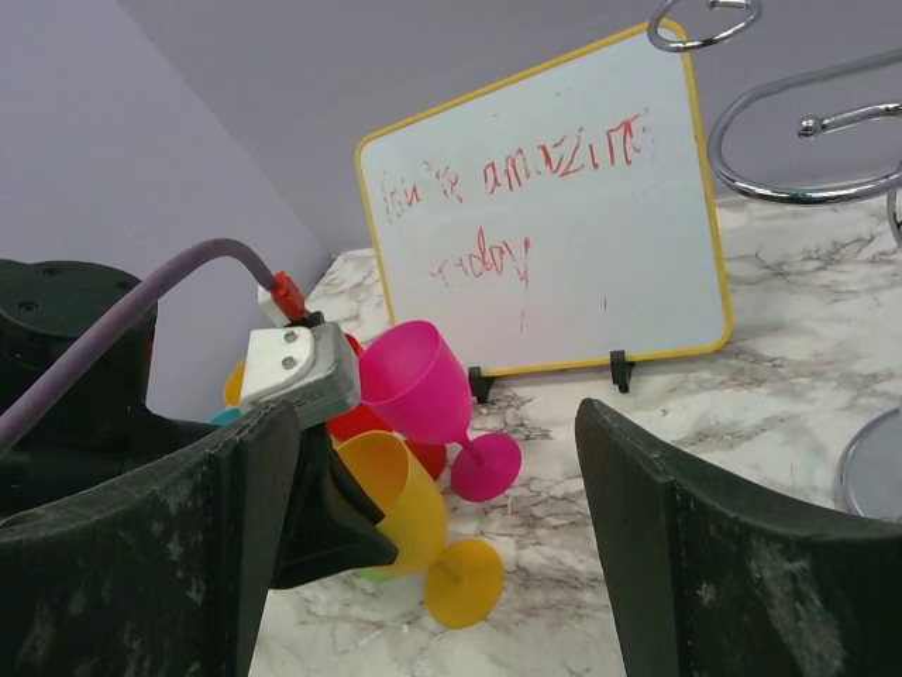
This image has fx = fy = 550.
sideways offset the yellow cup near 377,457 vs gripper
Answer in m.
Left: 0.050 m.
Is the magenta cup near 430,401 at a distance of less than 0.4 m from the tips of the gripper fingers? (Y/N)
Y.
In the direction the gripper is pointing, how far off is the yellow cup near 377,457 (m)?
0.114 m.
